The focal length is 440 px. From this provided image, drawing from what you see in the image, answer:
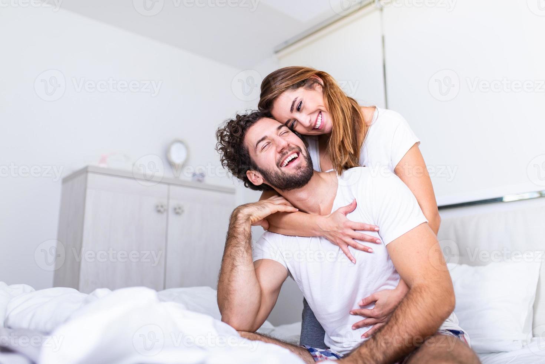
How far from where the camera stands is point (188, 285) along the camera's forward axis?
3.15 metres

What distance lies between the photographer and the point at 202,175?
3557mm

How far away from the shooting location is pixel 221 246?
3414 millimetres

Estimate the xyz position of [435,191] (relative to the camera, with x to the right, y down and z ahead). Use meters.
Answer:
(0.93, 0.05, 2.50)

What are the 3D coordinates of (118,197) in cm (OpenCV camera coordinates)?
(-101, 10, 289)

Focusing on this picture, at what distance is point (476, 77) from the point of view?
96.2 inches

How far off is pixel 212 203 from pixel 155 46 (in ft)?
4.77

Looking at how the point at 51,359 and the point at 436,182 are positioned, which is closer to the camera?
the point at 51,359

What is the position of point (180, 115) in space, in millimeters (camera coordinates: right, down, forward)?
(-797, -573, 3811)

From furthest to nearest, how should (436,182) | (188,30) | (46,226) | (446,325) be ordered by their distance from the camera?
(188,30) > (46,226) > (436,182) > (446,325)

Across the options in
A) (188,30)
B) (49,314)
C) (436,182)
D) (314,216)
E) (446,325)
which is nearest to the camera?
(49,314)

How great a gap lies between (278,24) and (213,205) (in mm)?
1514

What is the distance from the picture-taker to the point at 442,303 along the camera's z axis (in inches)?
46.1

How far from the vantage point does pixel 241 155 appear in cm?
180

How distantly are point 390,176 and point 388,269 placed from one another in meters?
0.31

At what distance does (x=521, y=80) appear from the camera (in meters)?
2.25

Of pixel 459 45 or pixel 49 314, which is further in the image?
pixel 459 45

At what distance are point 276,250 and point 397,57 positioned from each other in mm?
1888

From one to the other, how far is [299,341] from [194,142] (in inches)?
93.0

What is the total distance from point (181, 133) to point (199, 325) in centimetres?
307

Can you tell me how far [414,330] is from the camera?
1131mm

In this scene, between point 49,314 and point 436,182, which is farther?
point 436,182

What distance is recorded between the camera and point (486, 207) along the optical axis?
2270 mm
